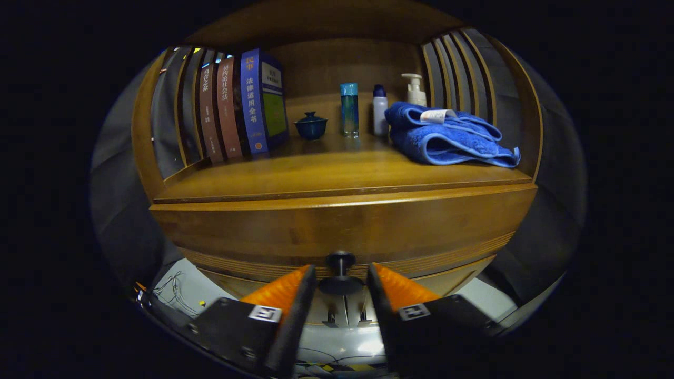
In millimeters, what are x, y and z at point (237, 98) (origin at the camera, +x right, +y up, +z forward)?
(-196, 214, 231)

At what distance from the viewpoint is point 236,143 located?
0.274 m

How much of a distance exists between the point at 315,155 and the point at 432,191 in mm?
158

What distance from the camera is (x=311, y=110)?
39.5cm

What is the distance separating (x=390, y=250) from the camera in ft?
0.450

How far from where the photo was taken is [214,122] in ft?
0.748

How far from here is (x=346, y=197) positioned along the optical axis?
0.401ft

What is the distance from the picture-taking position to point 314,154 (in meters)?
0.226

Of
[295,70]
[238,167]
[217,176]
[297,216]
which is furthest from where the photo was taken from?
[295,70]

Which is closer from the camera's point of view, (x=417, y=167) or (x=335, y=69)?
(x=417, y=167)

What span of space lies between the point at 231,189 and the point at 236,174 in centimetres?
5.2

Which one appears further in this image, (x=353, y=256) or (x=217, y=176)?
(x=217, y=176)

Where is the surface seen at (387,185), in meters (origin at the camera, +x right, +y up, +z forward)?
(0.035, 0.009, 0.124)

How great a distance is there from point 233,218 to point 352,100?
320mm

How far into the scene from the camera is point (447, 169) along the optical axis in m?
0.150

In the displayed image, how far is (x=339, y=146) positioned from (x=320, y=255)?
0.637 ft

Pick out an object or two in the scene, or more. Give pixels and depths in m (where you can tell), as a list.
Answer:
- blue towel [448,139]: 0.145 m
- drawer knob [340,270]
- closed drawer [337,232]: 0.126 m
- bench [316,176]: 0.150 m

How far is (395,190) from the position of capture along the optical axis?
0.403 ft
